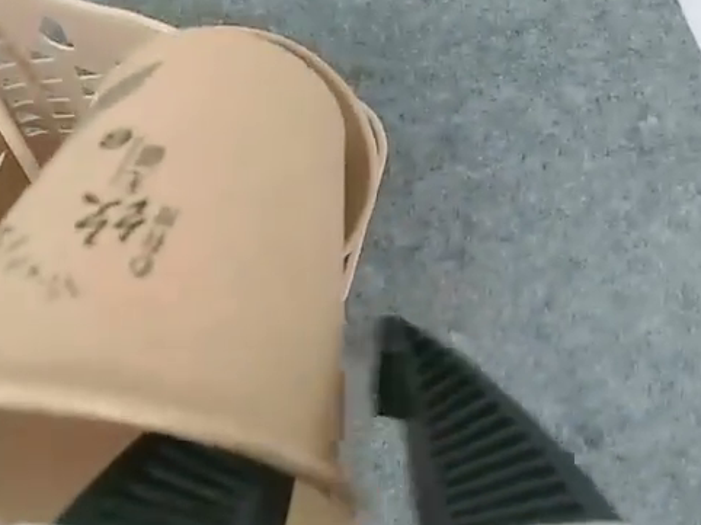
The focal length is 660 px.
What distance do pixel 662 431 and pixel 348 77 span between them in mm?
276

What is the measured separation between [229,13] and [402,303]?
0.190m

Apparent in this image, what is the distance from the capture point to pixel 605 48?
0.436 metres

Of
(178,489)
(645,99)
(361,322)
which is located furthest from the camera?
(645,99)

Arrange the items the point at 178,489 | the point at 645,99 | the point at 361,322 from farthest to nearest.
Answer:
1. the point at 645,99
2. the point at 361,322
3. the point at 178,489

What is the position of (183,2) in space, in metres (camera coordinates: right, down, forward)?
(-0.093, -0.145, 0.364)

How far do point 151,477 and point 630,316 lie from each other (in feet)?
1.198

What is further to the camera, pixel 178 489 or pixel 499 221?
pixel 499 221

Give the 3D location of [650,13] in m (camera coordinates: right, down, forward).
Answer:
(0.212, -0.175, 0.453)

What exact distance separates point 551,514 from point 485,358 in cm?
28.8

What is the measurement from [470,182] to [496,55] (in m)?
0.090

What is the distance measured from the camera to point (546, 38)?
0.424 metres

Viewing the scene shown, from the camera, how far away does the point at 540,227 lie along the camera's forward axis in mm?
394

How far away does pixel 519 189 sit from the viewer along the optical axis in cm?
39.5

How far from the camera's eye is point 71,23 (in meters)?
0.201

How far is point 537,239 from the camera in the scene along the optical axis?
392mm

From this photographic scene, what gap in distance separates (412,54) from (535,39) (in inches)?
3.53

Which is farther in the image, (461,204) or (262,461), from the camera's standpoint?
(461,204)

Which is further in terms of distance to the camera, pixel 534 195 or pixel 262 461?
pixel 534 195

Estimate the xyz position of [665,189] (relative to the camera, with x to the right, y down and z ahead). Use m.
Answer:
(0.206, -0.047, 0.425)

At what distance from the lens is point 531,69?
416mm

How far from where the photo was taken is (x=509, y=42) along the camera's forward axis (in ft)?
1.365

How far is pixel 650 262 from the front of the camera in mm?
410
